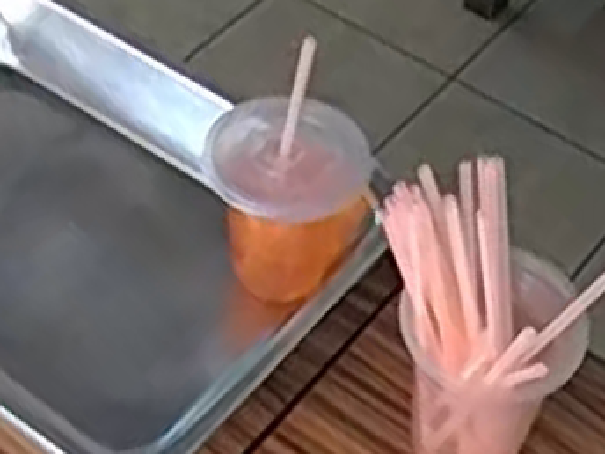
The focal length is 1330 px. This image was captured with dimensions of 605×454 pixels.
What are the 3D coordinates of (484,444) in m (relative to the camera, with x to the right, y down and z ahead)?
(0.095, 0.113, 0.697)

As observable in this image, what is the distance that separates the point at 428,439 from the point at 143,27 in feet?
3.79

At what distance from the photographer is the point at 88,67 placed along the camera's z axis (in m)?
0.90

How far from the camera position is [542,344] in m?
0.65

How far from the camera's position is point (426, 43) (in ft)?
5.85

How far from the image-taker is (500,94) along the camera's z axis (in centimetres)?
178.0

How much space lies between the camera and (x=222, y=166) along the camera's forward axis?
74.8 cm

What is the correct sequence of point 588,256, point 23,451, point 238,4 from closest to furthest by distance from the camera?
point 23,451, point 588,256, point 238,4

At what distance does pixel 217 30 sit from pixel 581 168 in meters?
0.52

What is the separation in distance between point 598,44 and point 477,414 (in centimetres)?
125.1

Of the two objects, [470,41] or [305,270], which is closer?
[305,270]

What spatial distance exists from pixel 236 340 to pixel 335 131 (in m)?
0.14

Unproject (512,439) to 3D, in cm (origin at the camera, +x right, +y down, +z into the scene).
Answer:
(11.0, 11.1, 70.0)

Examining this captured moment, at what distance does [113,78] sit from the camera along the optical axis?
889 mm

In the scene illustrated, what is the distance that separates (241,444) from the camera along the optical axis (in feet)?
2.41

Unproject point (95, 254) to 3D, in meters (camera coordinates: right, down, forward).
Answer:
(-0.121, 0.016, 0.775)

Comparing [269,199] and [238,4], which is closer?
[269,199]

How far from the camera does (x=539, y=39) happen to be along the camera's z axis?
1.84 metres

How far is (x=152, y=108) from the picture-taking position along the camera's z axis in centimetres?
87.3

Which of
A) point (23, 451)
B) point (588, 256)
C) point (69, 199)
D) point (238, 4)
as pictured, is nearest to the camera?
point (23, 451)

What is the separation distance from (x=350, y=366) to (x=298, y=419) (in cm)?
5.0

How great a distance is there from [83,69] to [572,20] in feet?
3.66
